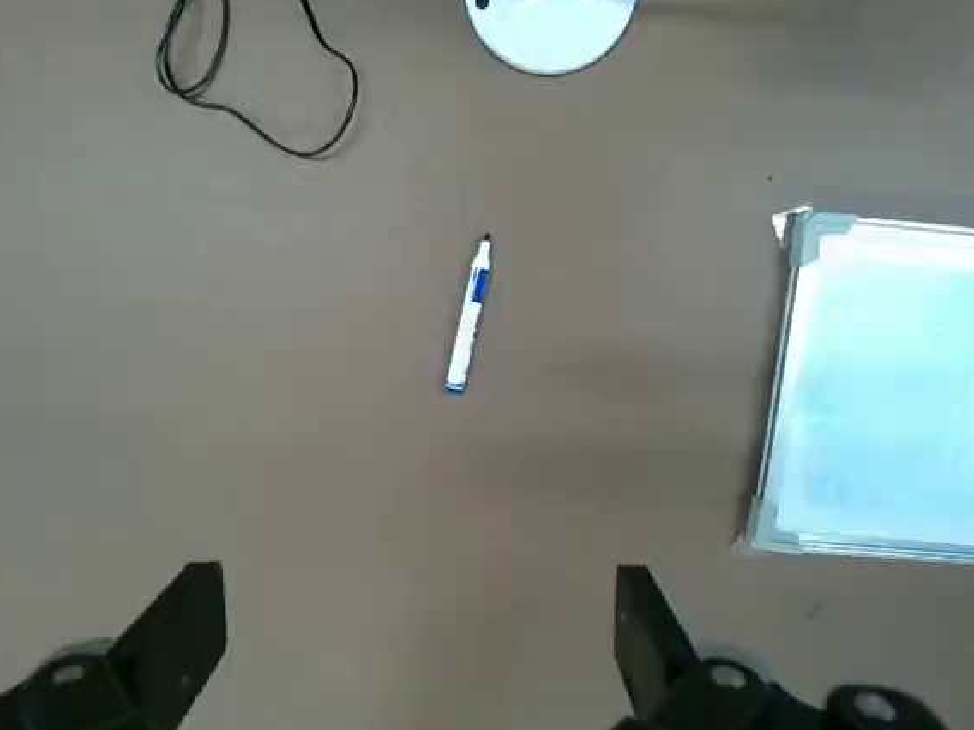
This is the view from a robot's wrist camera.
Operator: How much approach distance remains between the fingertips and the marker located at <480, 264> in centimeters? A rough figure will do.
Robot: Approx. 41 centimetres
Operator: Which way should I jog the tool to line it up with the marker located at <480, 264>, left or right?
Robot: Right
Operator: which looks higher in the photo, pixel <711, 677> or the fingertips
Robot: The fingertips
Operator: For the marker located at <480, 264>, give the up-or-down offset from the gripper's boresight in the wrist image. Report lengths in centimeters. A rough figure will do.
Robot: Up: 8 centimetres
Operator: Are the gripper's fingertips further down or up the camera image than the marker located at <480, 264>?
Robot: Down
